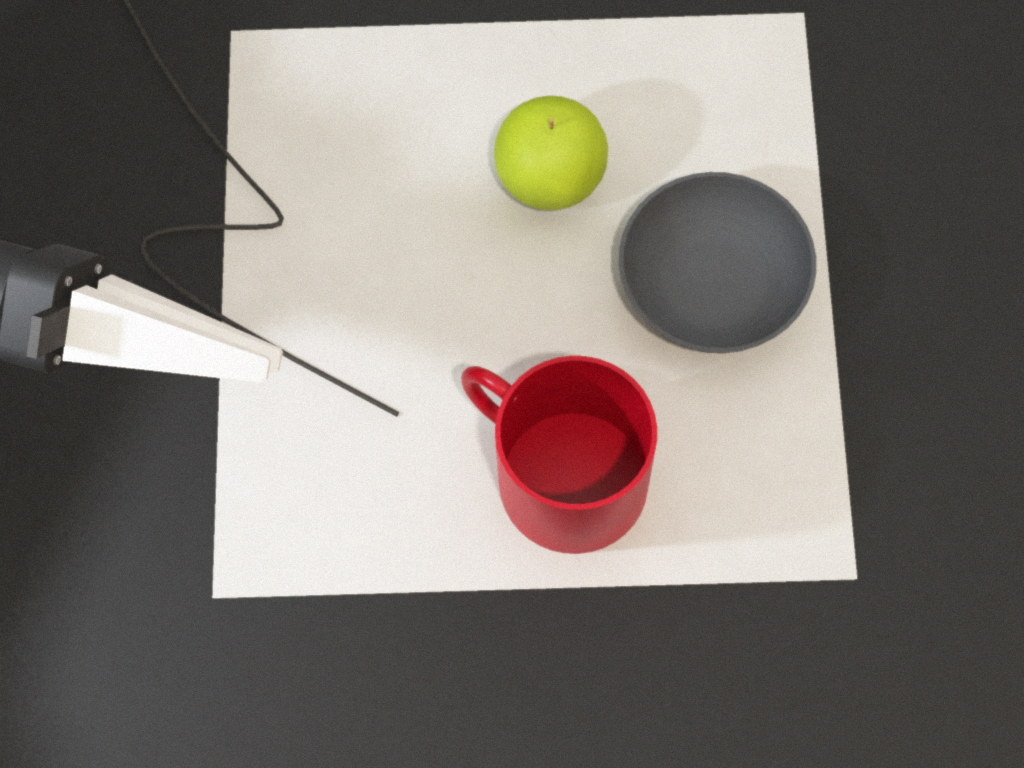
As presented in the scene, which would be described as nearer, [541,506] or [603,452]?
[541,506]

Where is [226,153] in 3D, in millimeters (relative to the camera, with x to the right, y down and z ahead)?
(-185, -149, 1164)

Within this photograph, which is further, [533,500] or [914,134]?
[914,134]

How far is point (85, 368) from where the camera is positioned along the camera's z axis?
1.12 metres

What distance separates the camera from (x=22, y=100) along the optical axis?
118.5 cm

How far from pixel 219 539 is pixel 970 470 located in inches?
17.86

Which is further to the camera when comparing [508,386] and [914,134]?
[914,134]

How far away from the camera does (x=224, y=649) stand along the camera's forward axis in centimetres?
105.6

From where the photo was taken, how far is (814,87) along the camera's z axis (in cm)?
117.8

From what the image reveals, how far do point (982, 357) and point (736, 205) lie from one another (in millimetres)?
179

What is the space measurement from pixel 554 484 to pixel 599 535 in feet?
0.18

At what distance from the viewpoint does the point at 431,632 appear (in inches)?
41.64

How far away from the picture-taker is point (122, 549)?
107.8 centimetres

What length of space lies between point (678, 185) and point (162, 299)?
36.8cm

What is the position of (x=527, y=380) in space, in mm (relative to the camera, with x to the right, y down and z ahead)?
(9, -2, 1015)

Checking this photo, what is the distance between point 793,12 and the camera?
3.929 feet

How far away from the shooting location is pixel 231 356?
862 millimetres
